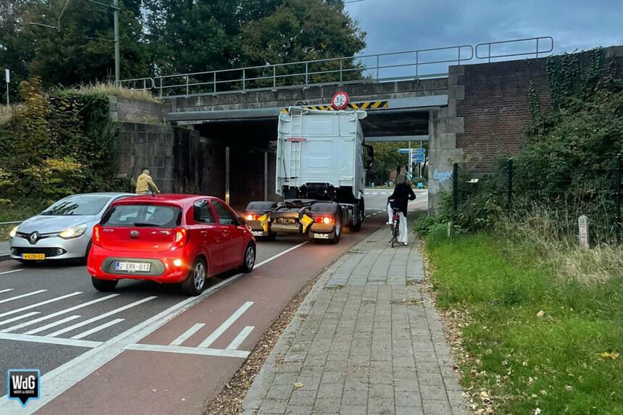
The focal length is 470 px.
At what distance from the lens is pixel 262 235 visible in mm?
13516

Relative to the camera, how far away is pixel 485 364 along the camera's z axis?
4.11 metres

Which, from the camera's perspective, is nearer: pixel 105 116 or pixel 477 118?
pixel 477 118

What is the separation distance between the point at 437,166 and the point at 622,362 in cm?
1239

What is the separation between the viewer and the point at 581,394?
3359 mm

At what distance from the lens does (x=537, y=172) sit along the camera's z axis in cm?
1144

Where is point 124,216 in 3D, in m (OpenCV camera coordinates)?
(-2.83, 0.14, 7.18)

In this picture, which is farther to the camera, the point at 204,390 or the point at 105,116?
the point at 105,116

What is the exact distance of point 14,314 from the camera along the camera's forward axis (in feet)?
19.9

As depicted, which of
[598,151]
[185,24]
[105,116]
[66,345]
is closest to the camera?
[66,345]

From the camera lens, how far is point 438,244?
11188 millimetres

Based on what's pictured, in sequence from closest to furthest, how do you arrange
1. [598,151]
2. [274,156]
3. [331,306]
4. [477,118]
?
1. [331,306]
2. [598,151]
3. [477,118]
4. [274,156]

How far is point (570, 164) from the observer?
36.2ft

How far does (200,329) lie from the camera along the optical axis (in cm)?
559

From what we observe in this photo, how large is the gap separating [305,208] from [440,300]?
24.5 ft

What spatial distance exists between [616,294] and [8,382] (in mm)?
6469

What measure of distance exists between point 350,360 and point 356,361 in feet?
0.20

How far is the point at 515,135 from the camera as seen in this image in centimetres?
1514

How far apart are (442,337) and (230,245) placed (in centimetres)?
439

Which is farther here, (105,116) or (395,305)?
(105,116)

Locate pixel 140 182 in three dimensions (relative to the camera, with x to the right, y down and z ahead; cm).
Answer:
(-531, -79, 1476)

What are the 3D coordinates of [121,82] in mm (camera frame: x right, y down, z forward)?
(-10510, -6926, 26188)

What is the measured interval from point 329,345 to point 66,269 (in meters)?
6.64
